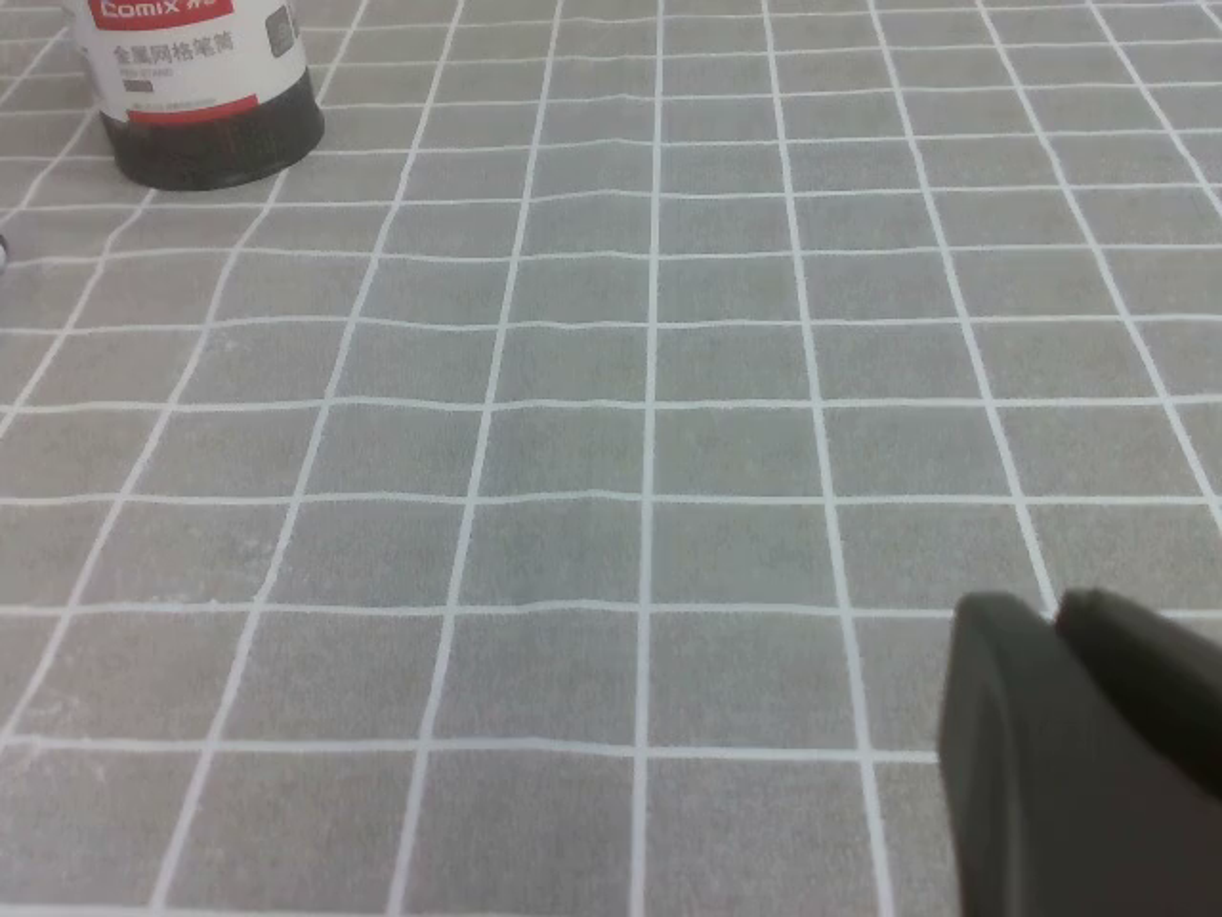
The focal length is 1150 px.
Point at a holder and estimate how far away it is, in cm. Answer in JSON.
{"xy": [191, 85], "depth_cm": 41.9}
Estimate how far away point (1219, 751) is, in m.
0.085
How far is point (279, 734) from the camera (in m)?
0.261
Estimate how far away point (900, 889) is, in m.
0.226
